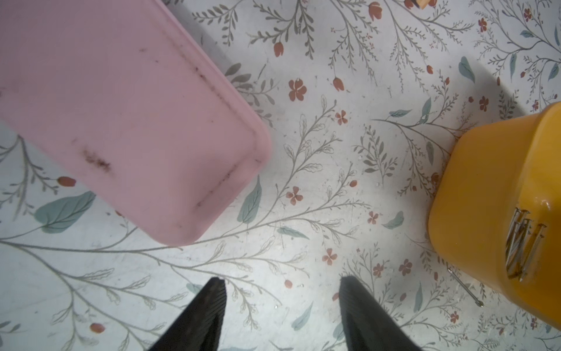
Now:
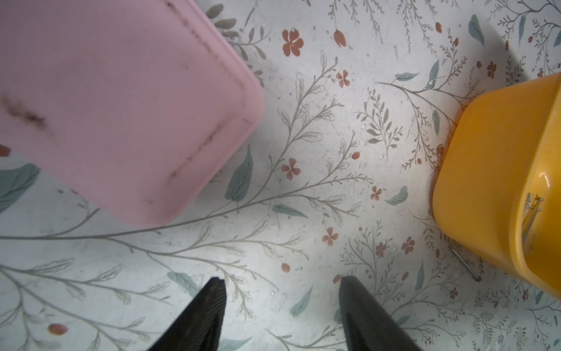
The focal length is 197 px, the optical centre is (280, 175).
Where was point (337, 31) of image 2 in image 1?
[335, 78]
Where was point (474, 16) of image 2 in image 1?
[464, 57]
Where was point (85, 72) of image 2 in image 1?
[140, 129]
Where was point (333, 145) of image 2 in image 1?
[333, 175]
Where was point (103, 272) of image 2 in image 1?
[136, 281]
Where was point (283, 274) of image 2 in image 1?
[286, 290]
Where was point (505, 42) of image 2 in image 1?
[496, 78]
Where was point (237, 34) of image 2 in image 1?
[252, 85]
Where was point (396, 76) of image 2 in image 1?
[390, 113]
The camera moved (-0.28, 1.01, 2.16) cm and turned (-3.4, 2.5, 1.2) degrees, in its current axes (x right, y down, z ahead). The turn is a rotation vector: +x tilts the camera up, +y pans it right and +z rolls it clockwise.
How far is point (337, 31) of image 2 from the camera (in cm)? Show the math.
Same point in image 1: (335, 78)
Lens distortion: small, but non-square pixels can throw off triangulation
Estimated depth ≈ 14.3 cm
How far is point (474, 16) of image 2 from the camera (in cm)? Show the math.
Same point in image 1: (464, 57)
Lens distortion: small, but non-square pixels can throw off triangulation
Estimated depth ≈ 19.4 cm
